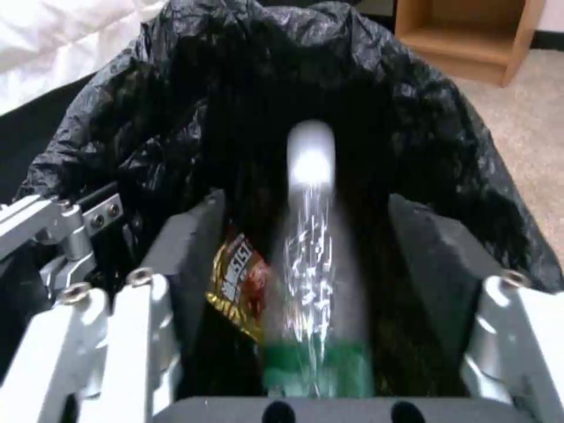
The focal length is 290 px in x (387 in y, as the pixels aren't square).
1. Judge whether the spot at <168, 111> lies more than 100 millimetres away from the camera. Answer yes or no.
yes
2. What's the spatial distance between the spot at <174, 114> and the spot at <168, 111>? A rough figure will do.
About 4 millimetres, straight-line.
3. How far is the spot at <61, 179> from me, looking through this camera? A rough figure will do.
Approximately 138 millimetres.
4. Distance of the spot at <60, 30> from camera < 190 millimetres? Answer yes or no.
no
5. In this image, which is closer: the spot at <27, 64> or the spot at <189, 166>?
Going with the spot at <189, 166>.
